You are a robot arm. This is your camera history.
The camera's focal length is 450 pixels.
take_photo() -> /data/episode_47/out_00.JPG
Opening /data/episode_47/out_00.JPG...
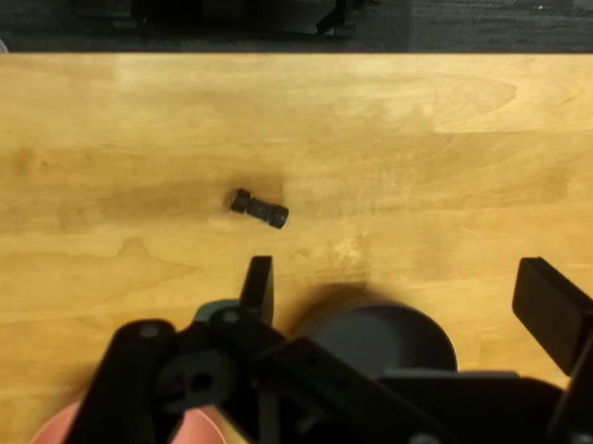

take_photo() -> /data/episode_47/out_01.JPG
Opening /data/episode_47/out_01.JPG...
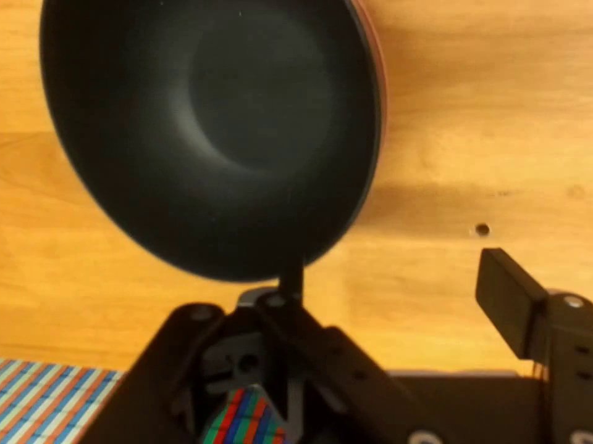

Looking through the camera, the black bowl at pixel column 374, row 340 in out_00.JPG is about 46.9 cm away.
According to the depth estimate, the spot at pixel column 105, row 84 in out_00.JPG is 38.1 cm from the camera.
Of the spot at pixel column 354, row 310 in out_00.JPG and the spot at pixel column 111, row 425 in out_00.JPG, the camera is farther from the spot at pixel column 354, row 310 in out_00.JPG.
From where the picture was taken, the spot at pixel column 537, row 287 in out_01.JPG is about 13.0 cm away.
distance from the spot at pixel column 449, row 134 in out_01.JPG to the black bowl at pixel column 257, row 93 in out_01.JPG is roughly 11.7 cm
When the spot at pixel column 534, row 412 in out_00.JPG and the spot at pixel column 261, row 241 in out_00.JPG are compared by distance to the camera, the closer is the spot at pixel column 534, row 412 in out_00.JPG.
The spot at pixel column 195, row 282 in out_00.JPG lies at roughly 43.2 cm from the camera.
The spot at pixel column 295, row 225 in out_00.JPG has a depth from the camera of 43.5 cm.
